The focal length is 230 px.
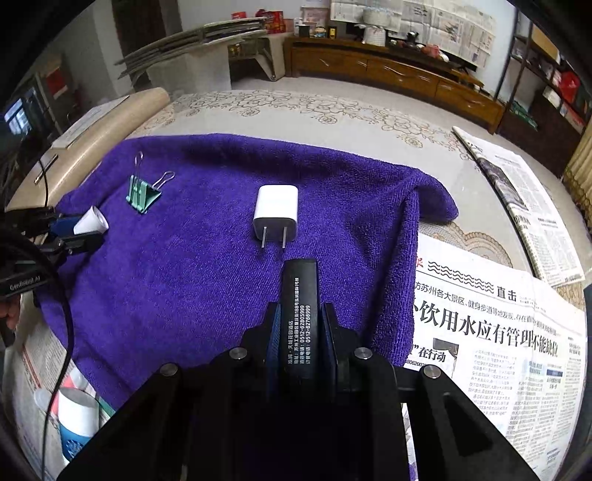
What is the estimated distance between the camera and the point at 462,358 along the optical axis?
0.111 m

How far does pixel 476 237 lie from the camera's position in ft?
0.527

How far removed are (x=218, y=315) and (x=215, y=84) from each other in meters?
1.592

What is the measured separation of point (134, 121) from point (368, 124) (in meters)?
0.412

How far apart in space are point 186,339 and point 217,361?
0.066 meters

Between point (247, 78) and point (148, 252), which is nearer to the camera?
point (148, 252)

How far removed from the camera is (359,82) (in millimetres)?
1384

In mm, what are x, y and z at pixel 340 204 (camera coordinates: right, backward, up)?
(29, -164, 36)

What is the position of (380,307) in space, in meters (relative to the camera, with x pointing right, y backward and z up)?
(0.042, -0.112, -0.028)

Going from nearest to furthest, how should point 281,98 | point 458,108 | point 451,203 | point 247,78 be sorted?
point 451,203, point 281,98, point 458,108, point 247,78

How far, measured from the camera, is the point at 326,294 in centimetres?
13.4

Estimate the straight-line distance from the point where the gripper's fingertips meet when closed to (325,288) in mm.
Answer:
22

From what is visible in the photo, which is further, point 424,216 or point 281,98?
point 281,98

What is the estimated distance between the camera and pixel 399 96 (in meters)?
1.315

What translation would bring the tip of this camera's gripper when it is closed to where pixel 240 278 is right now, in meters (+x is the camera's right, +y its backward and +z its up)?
(-0.039, -0.011, 0.020)

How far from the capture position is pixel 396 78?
123.4cm

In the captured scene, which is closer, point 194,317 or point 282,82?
point 194,317

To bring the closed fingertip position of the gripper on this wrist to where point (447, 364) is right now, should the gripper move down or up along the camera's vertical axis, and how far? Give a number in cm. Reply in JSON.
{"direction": "down", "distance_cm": 3.5}

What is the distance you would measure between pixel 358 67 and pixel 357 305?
6.207 ft

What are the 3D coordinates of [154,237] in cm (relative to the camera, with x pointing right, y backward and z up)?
(-11.9, -15.9, 1.3)

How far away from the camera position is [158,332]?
12.1 centimetres

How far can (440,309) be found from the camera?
0.429ft

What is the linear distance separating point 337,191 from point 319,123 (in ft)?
0.469

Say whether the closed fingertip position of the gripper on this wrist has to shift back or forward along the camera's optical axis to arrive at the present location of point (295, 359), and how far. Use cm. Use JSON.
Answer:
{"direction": "back", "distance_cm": 2.4}

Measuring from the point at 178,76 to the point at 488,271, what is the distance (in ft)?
5.293

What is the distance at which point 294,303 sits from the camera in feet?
0.397

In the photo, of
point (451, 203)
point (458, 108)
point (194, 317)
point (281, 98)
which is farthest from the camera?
point (458, 108)
